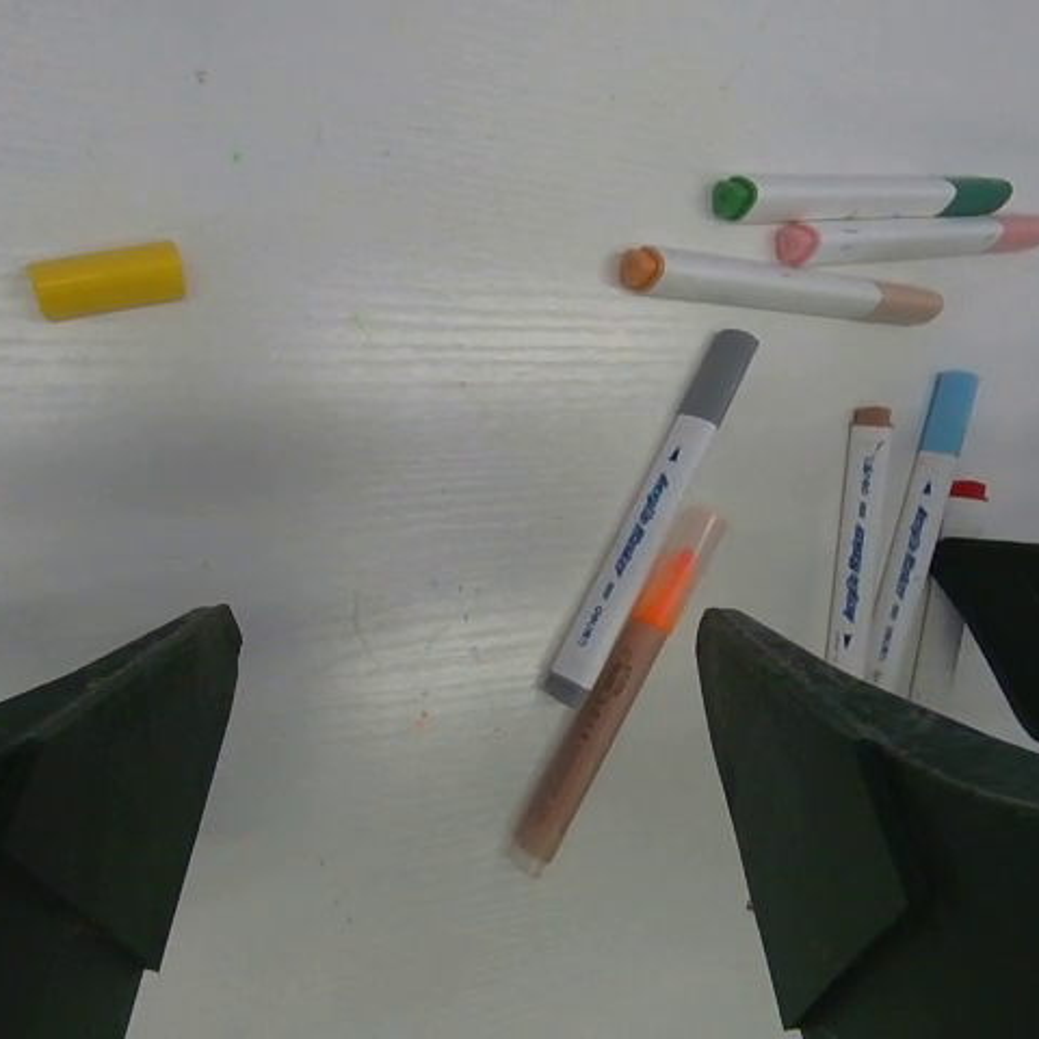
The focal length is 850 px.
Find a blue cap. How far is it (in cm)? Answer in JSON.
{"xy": [953, 399], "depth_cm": 29.6}
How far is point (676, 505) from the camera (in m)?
0.248
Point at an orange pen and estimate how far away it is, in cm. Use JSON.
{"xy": [689, 550], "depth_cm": 25.6}
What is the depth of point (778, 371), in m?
0.268
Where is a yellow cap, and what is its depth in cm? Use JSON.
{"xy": [139, 275], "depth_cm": 18.2}
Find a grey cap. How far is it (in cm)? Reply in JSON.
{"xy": [726, 358], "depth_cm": 25.2}
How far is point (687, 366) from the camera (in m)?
0.253
